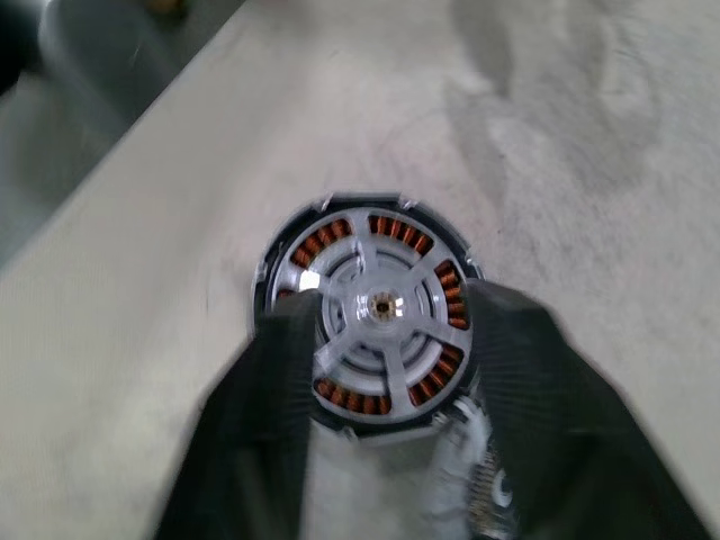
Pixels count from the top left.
- Estimate how far from the lens the surface at x=118, y=500 is.
- Looking through the camera, the surface at x=118, y=500 is about 14.9cm away.
- distance from camera to the surface at x=377, y=309?
- From the look of it, the surface at x=377, y=309 is 16.0cm from the camera.
- How far back from the lens is the surface at x=89, y=350?
- The scene depth at the surface at x=89, y=350 is 15.8cm.
- Given the surface at x=581, y=165 and the surface at x=278, y=62, return the one closer to the camera.
- Depth-wise, of the surface at x=581, y=165 and the surface at x=278, y=62, the nearer is the surface at x=278, y=62.
- What distance separates the surface at x=27, y=505 from the camera?
- The surface at x=27, y=505 is at a depth of 14.3cm.
- Estimate the distance between the camera and the surface at x=401, y=267.
- From the look of it, the surface at x=401, y=267 is 16.9cm from the camera.
